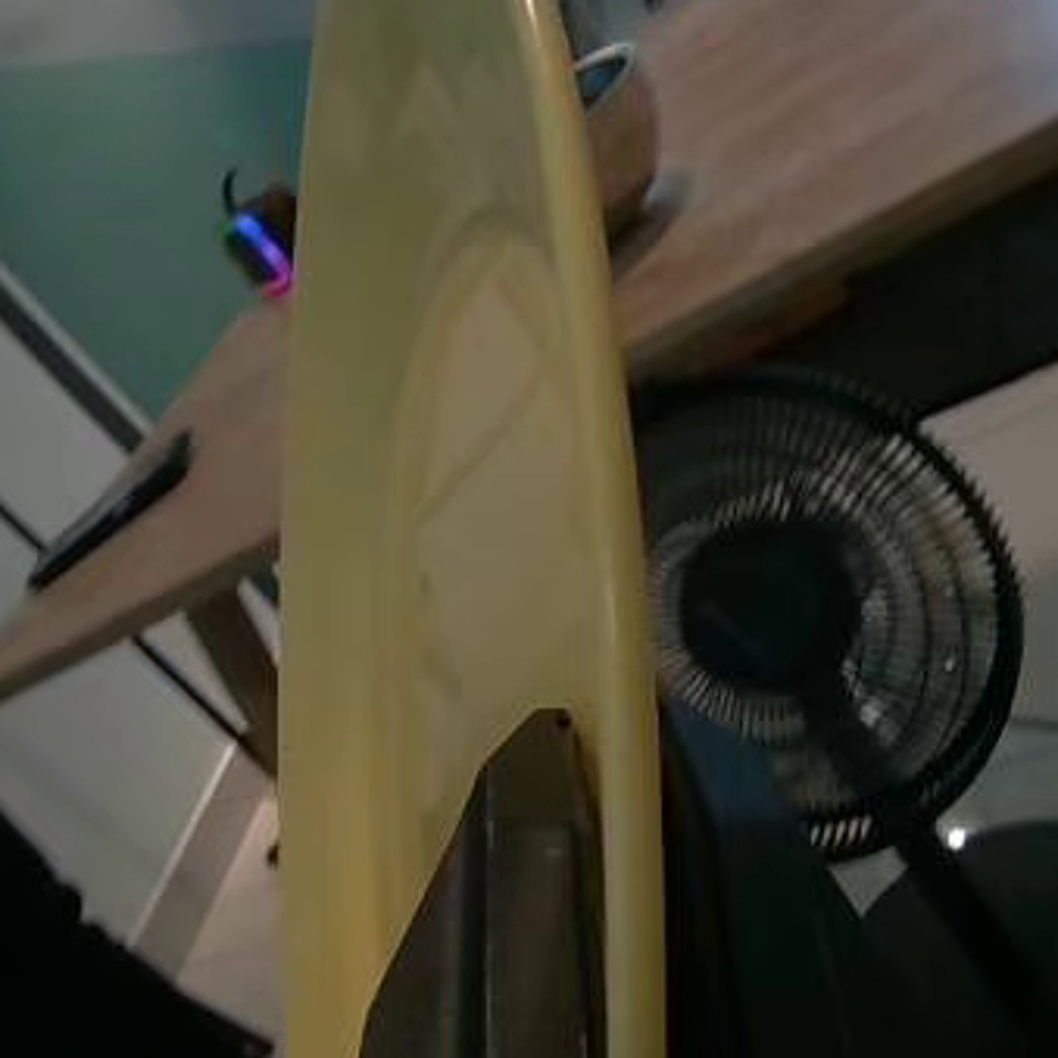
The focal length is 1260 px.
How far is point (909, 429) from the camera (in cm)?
75.1
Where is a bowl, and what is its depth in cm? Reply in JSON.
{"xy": [631, 166], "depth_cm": 64.6}
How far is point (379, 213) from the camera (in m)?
0.173
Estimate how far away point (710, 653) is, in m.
0.829
